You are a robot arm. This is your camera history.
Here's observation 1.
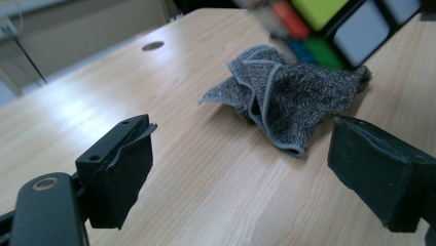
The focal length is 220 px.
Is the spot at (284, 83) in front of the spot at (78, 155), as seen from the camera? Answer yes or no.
Yes.
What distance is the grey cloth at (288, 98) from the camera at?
8.1 inches.
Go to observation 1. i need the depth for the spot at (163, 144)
9.3 inches.
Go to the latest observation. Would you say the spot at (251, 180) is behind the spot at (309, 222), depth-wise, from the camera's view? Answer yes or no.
Yes.
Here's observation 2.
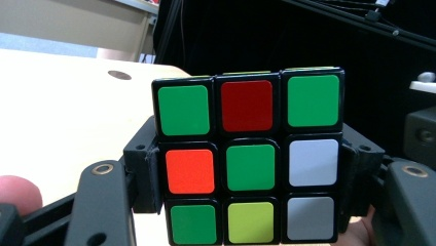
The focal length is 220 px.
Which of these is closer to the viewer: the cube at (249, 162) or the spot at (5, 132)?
The cube at (249, 162).
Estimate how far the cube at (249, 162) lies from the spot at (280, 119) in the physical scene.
0.7 inches.
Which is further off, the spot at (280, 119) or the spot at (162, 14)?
The spot at (162, 14).
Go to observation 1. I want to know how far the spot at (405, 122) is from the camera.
8.0 inches.
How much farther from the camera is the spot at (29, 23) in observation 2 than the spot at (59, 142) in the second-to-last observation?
37.0 inches.
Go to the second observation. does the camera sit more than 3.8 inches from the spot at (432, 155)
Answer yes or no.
Yes.
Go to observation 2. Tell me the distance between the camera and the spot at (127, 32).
66.0 inches.
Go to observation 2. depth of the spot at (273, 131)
2.9 inches.
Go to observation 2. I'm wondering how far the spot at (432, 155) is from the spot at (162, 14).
63.8 inches.
